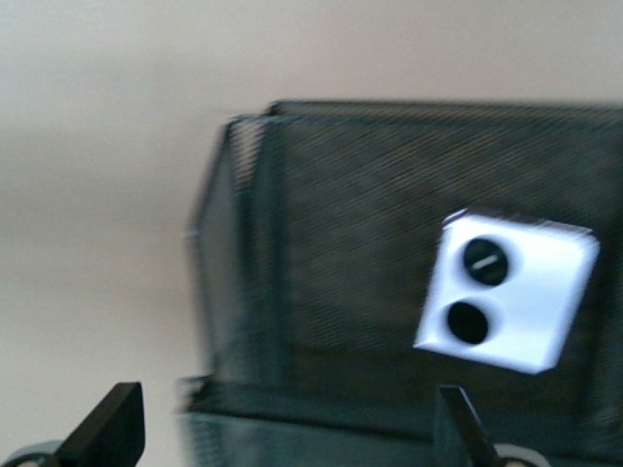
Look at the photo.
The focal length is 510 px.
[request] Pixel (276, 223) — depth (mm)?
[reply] Approx. 378mm.
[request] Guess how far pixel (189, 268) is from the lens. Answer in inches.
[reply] Approx. 16.8in.
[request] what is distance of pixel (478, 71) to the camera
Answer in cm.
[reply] Approx. 31.6cm.
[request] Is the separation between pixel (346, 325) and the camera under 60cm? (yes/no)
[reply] Yes.
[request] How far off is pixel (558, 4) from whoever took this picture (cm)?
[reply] Approx. 29.2cm.
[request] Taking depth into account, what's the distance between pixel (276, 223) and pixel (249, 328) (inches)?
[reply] Approx. 3.2in.
